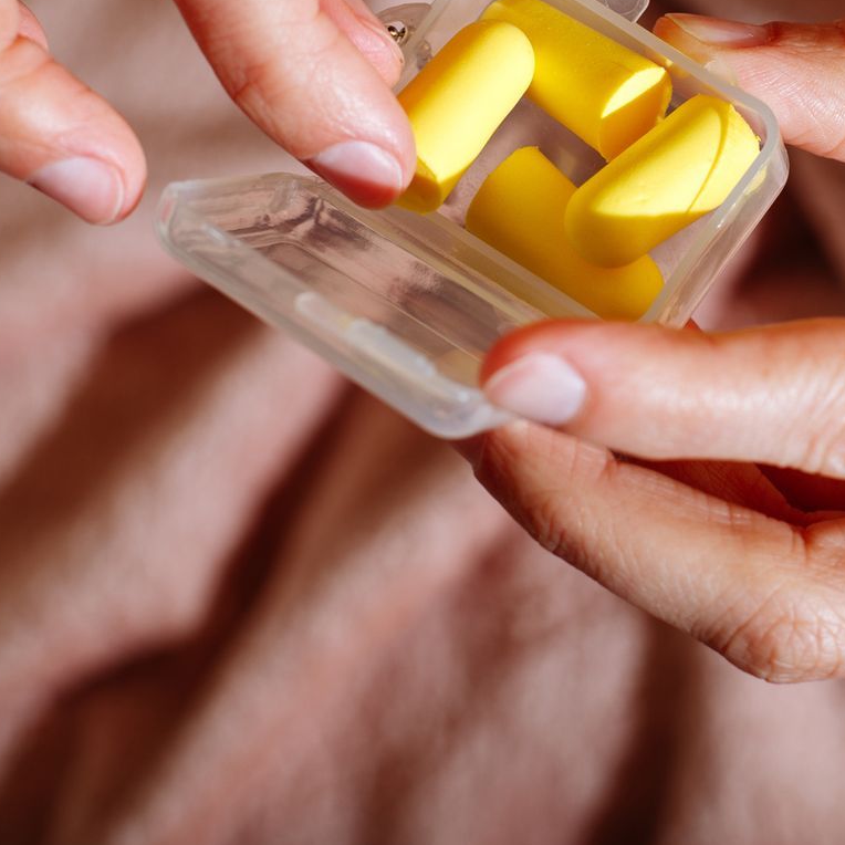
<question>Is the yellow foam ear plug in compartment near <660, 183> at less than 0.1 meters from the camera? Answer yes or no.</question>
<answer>No</answer>
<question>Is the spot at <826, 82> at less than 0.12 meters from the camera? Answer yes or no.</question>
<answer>No</answer>
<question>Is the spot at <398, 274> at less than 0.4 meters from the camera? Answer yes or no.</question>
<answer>Yes</answer>
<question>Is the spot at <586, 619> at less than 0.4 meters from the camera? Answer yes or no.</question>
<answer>Yes</answer>
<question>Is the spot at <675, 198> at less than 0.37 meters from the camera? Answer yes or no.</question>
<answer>Yes</answer>
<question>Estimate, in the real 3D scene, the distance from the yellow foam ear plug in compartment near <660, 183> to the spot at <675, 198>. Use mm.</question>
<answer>3 millimeters</answer>
